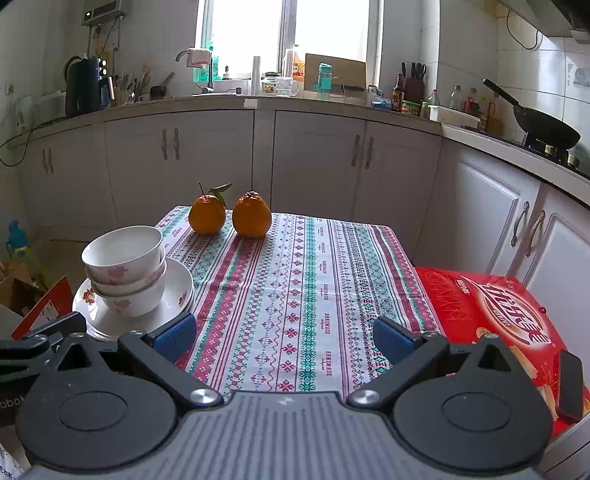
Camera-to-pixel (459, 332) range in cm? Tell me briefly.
It's about 37.6 cm away.
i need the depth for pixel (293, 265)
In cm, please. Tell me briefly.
49.6 cm, roughly.
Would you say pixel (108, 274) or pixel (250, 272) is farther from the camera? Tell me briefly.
The more distant is pixel (250, 272).
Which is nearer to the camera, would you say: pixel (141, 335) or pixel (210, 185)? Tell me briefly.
Pixel (141, 335) sits closer.
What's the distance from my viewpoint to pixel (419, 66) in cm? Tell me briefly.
It's 116.8 cm away.
